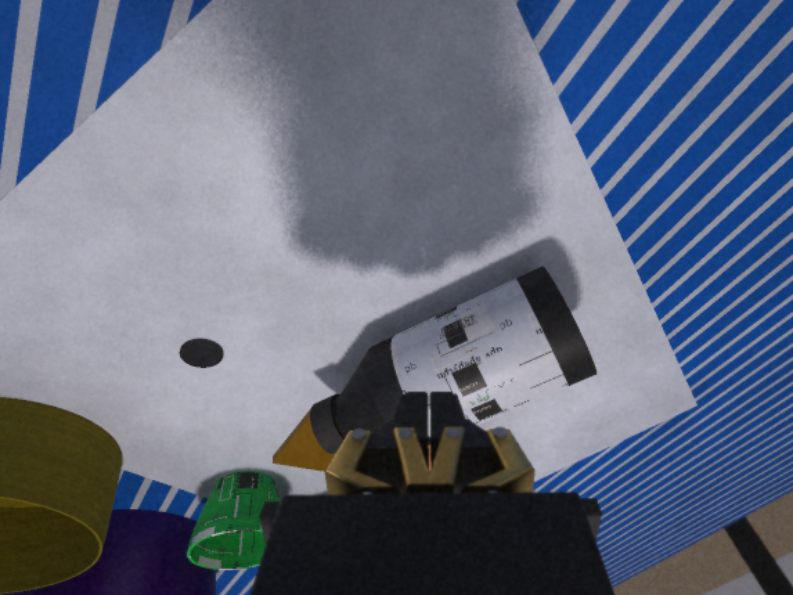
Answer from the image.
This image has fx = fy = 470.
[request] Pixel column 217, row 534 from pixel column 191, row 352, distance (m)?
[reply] 0.17 m
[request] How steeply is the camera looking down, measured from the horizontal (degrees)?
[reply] 47 deg
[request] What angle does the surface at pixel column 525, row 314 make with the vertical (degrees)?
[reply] 18 deg
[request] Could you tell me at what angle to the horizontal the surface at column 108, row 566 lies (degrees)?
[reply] 82 deg
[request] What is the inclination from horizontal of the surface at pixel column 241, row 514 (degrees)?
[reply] 81 deg
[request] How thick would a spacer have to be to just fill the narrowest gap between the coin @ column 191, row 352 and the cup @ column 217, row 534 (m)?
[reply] 0.11 m
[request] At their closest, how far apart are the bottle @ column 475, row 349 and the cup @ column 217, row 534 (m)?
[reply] 0.09 m
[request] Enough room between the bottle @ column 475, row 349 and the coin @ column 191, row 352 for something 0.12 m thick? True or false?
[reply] False
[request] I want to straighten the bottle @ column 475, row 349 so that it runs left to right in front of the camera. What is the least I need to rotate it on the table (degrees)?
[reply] 28 deg
